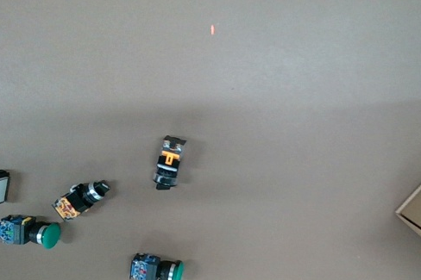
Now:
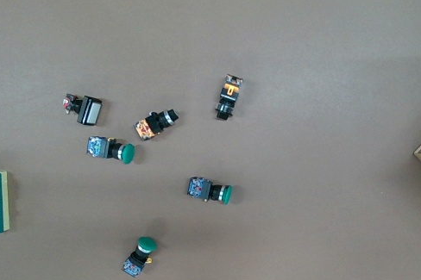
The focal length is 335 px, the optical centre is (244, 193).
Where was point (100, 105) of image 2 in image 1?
[7, 179]
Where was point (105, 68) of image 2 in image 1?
[7, 132]
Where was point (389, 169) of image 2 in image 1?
[367, 231]
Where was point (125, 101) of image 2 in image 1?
[39, 171]
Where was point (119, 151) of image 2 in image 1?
[38, 235]
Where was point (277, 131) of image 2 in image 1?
[233, 196]
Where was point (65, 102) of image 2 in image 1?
out of view
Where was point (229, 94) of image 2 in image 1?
[168, 163]
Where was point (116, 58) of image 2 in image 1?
[19, 119]
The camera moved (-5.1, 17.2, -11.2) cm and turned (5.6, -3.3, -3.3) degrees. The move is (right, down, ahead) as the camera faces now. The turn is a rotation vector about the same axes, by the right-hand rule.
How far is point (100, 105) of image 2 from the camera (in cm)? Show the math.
Same point in image 1: (7, 179)
Lens distortion: small
Corrected for the turn = (7, 179) rotated by (-5.6, 3.3, 3.3) degrees = (35, 199)
Shift in y = 199 - 105 = 94 px
Pixels from centre = 199 - 193 = 6 px
Depth = (focal length * move down - pixels from centre * move ahead) / shift = (335 * 17.2 - 6 * (-11.2)) / 94 = (5762 - (-67.2)) / 94 = 5829.2 / 94 = 62.0 cm
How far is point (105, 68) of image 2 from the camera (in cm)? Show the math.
Same point in image 1: (7, 132)
Lens distortion: small
Corrected for the turn = (7, 132) rotated by (-5.6, 3.3, 3.3) degrees = (41, 155)
Shift in y = 155 - 68 = 87 px
Pixels from centre = 155 - 193 = -38 px
Depth = (focal length * move down - pixels from centre * move ahead) / shift = (335 * 17.2 - (-38) * (-11.2)) / 87 = (5762 - 425.6) / 87 = 5336.4 / 87 = 61.3 cm
